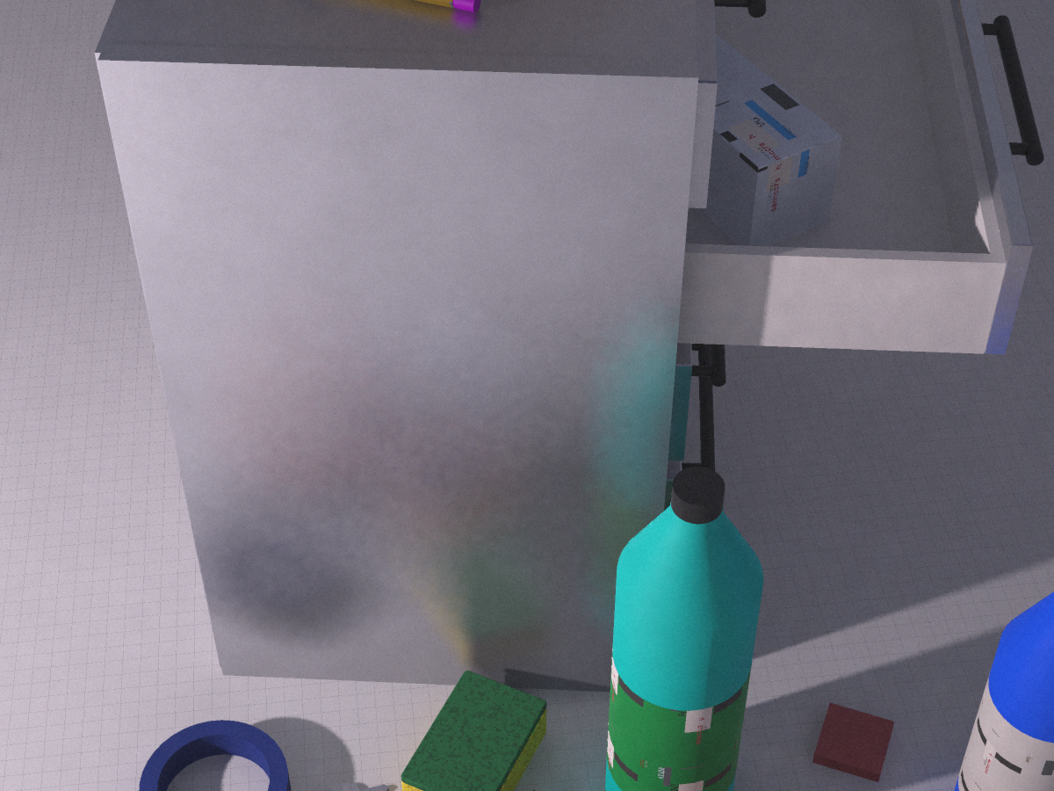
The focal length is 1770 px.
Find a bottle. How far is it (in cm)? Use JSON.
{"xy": [682, 645], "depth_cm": 103.7}
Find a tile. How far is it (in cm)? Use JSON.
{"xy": [853, 742], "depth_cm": 123.8}
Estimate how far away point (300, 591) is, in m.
1.218
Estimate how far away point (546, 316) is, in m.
1.027
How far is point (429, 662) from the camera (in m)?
1.268
